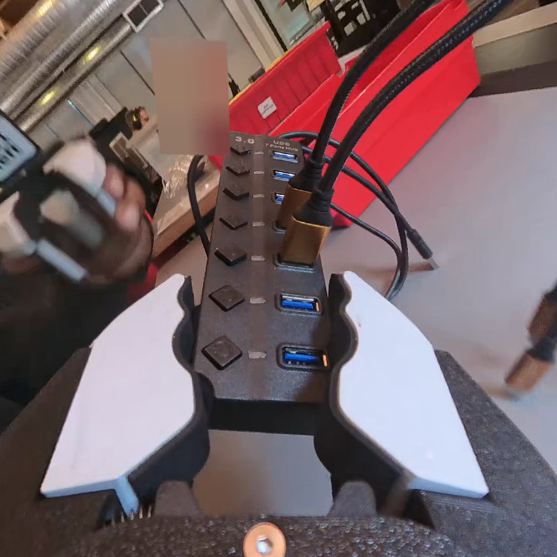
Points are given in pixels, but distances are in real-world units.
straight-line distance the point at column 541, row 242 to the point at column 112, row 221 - 0.280 meters
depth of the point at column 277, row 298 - 0.126 meters
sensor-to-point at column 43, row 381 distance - 0.400 meters
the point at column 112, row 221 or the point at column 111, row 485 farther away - the point at column 112, row 221
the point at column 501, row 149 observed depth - 0.339 meters
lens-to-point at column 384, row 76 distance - 0.382 meters
